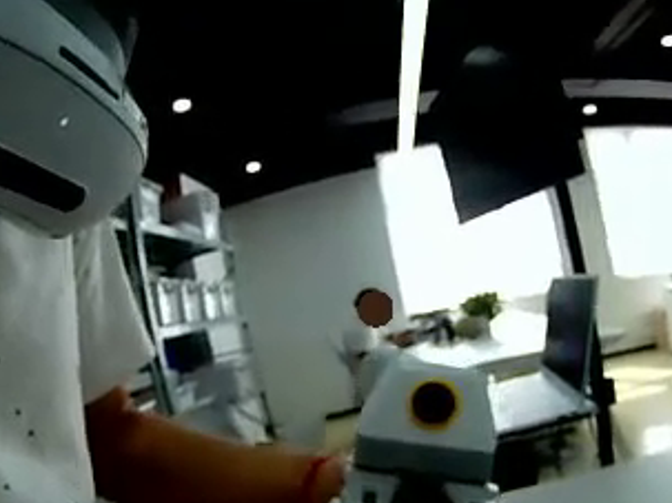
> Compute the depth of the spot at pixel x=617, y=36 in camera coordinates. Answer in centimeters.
322.3 cm
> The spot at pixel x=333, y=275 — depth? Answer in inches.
175.7 in
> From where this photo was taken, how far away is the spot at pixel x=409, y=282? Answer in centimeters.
433.4 cm
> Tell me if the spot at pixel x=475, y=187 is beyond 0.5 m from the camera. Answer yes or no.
Yes
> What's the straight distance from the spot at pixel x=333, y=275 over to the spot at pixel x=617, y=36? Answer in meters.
3.395 m
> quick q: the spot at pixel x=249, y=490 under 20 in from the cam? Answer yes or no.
Yes
